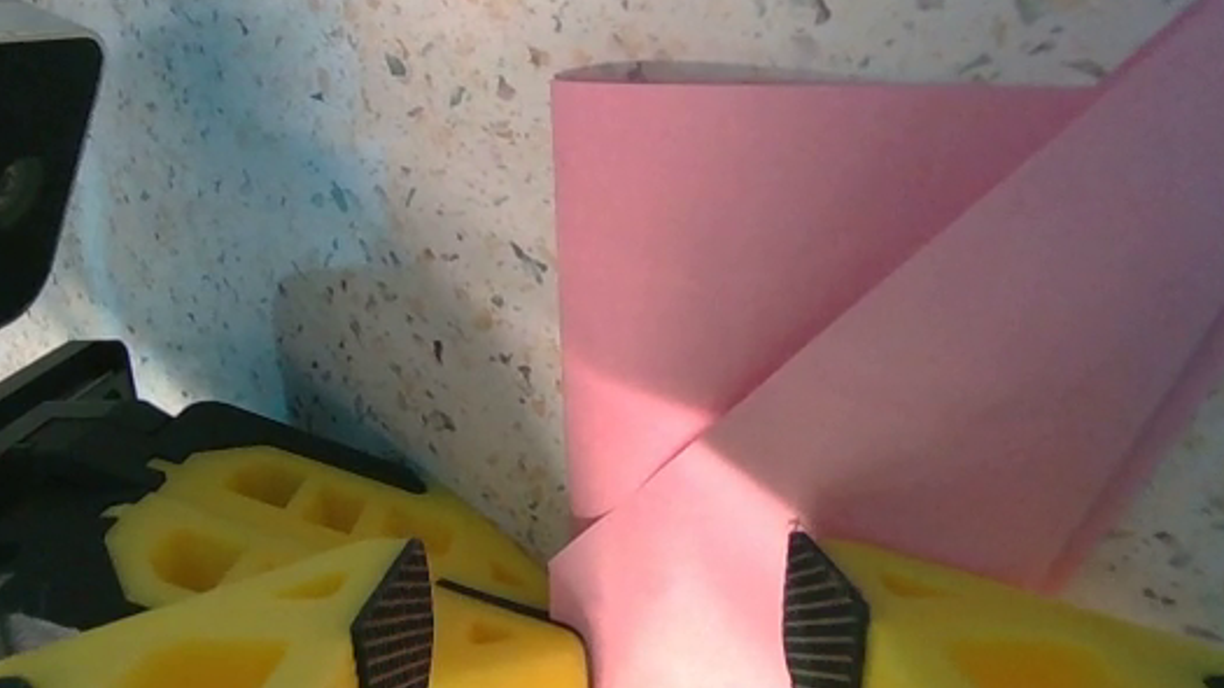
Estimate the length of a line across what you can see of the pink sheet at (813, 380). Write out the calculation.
True size ≈ 7.1 cm
Edges: (567, 380), (1215, 380)
Size in the image = 1215 - 567 = 648 px
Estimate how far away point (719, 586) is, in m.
0.11
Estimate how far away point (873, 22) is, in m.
0.09
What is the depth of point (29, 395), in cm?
15.1
